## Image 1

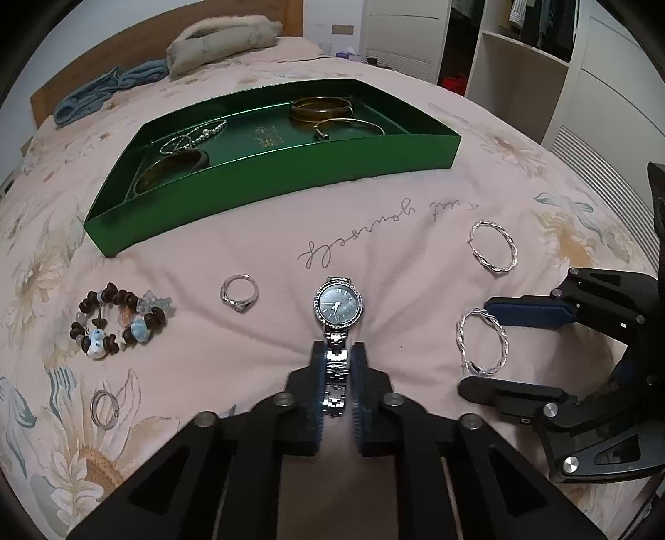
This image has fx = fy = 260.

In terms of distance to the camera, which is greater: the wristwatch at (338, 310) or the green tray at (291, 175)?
the green tray
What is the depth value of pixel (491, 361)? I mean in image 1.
4 inches
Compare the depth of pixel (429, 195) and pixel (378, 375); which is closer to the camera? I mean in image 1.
pixel (378, 375)
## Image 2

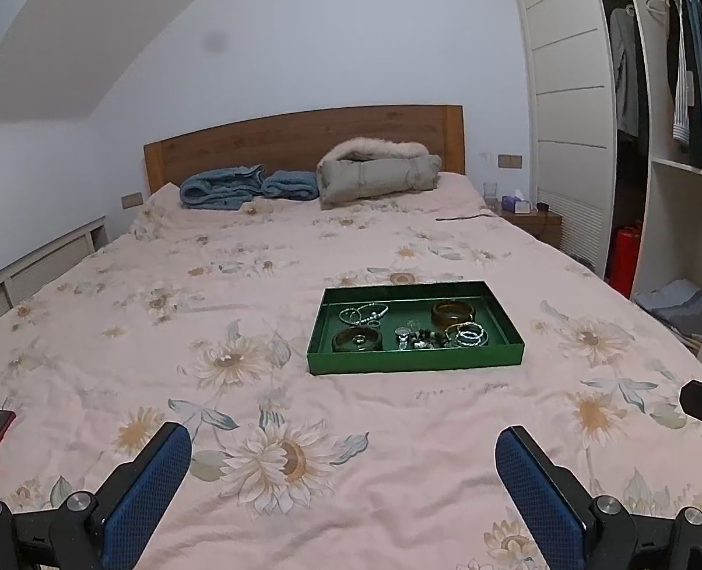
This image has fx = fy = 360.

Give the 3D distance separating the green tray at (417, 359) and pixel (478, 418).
5 inches
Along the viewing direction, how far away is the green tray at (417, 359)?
18 inches
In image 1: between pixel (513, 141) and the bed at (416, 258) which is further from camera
pixel (513, 141)
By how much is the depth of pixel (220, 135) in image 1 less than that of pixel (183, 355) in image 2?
12 inches
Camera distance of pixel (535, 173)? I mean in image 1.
9 inches
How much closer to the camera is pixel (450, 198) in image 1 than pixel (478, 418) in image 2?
8 inches
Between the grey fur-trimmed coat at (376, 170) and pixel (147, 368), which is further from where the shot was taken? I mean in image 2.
the grey fur-trimmed coat at (376, 170)
